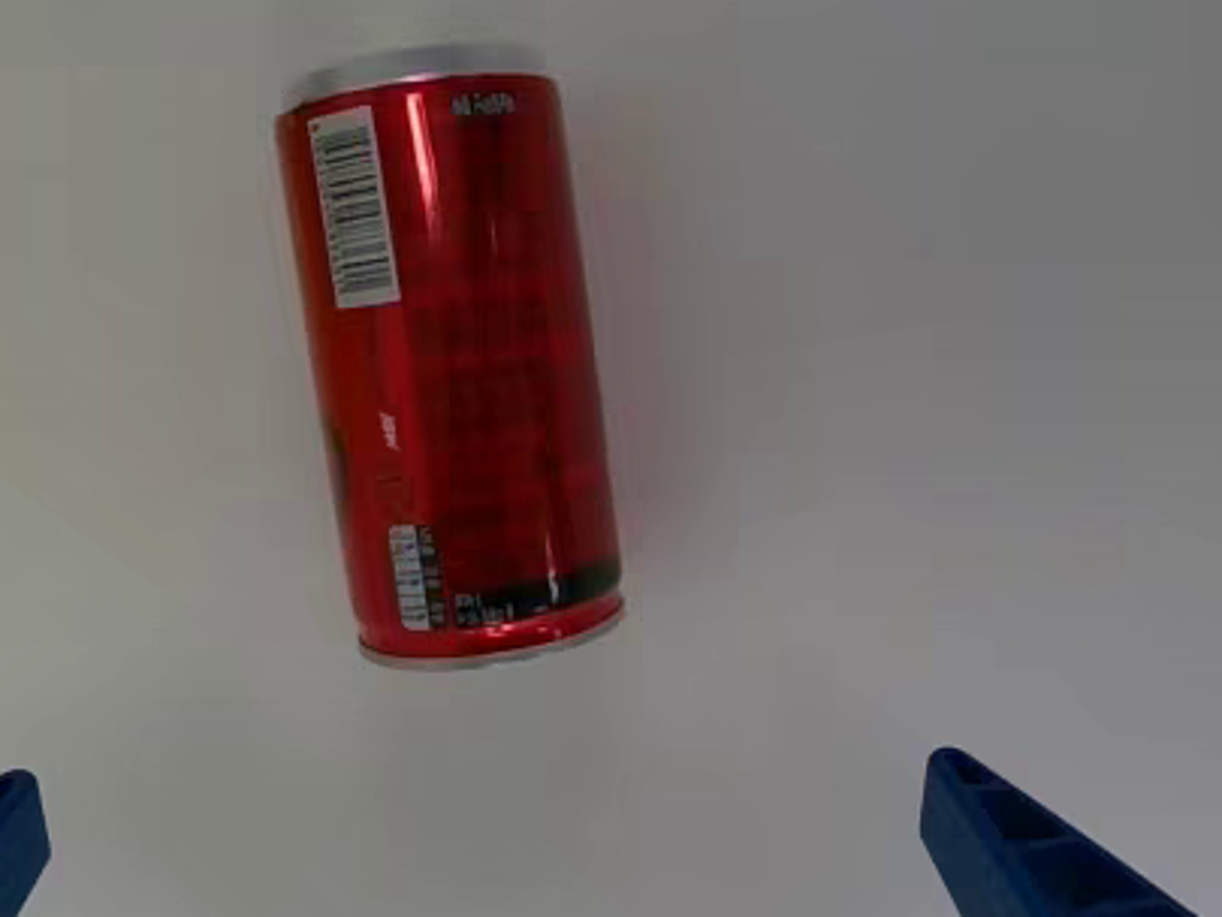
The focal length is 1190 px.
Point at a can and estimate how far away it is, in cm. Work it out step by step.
Position in the image: (451, 363)
Edges: (313, 372), (593, 332)
Size in the image = sqrt((593 - 313)**2 + (372 - 332)**2) = 283 px
True size ~ 5.1 cm
Distance from the camera = focal length * true size / size in the image = 1190 * 5.1 / 283 = 21.4 cm
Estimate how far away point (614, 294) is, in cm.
23.9
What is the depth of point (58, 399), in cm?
28.3
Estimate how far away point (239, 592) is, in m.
0.277
